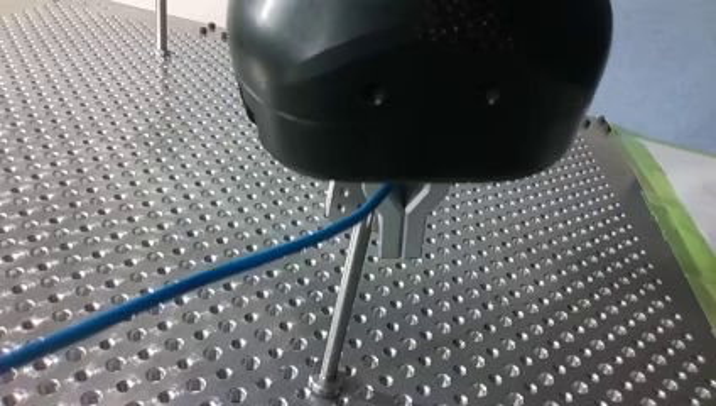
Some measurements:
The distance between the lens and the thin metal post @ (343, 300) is 0.23 m.
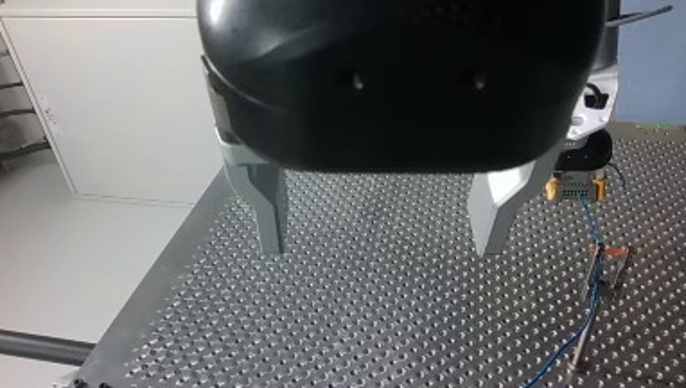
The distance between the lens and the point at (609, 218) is 0.77 m.
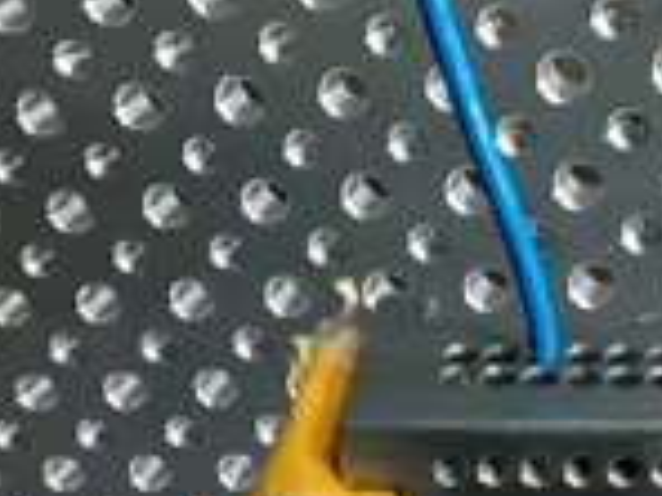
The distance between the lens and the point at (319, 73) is 0.24 m.
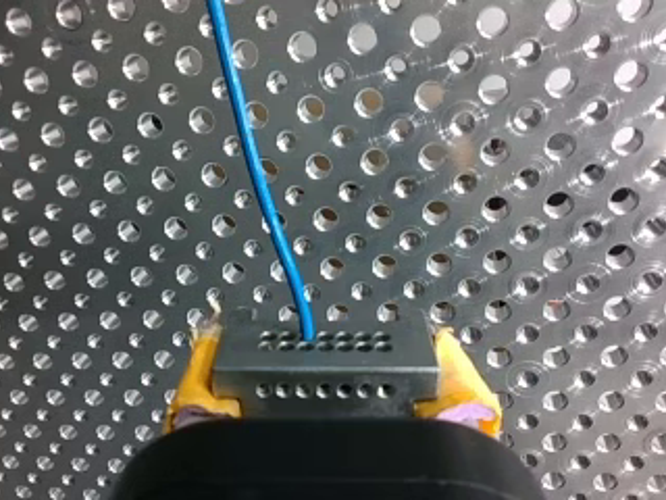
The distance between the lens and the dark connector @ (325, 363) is 0.12 m.
